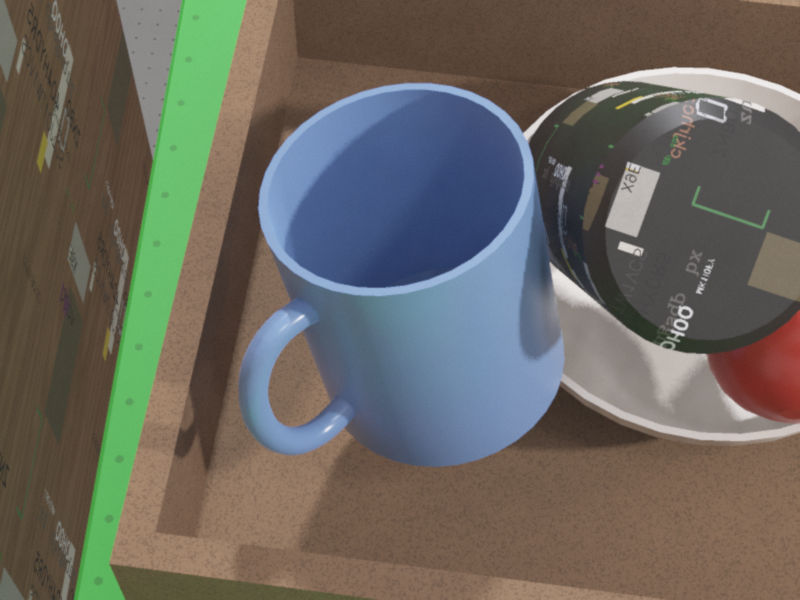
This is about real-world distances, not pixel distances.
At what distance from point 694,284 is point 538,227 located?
0.06 m

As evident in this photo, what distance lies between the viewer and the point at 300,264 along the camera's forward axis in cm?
54.1

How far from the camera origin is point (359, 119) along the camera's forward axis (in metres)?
0.53

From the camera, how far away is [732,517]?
0.61 m

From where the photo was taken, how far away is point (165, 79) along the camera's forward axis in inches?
63.50

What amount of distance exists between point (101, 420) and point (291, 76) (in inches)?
22.18

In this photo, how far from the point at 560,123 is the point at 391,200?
0.07 meters

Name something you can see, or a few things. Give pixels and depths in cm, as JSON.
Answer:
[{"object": "jar", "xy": [674, 211], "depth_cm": 47.7}]

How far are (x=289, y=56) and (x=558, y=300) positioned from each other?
0.17m

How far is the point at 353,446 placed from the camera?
623 millimetres

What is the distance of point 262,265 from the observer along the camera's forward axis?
0.67m

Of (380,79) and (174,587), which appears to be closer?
(174,587)

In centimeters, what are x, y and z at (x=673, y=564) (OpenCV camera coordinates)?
(10.8, 10.5, 59.9)

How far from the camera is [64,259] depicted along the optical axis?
3.469ft

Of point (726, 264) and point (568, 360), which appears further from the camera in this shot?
point (568, 360)

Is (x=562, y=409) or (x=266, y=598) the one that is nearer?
(x=266, y=598)

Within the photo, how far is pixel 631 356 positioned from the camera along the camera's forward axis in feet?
2.10

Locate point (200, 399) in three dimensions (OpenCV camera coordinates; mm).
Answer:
(-77, 38, 582)
